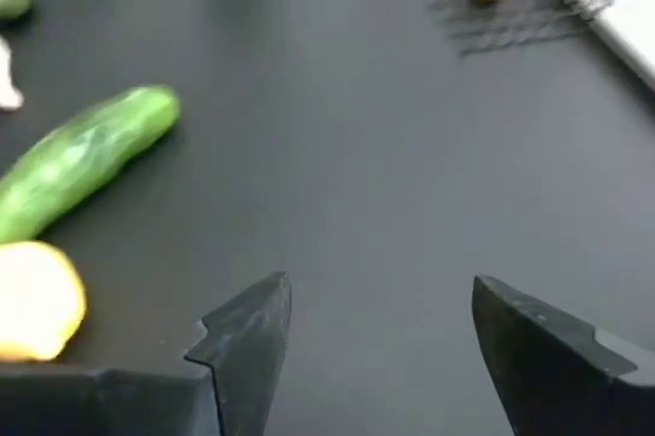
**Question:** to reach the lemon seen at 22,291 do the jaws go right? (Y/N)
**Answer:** N.

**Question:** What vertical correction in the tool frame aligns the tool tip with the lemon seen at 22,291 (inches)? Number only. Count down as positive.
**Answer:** 2.0

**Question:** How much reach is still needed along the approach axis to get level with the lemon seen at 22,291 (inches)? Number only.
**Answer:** 3.2

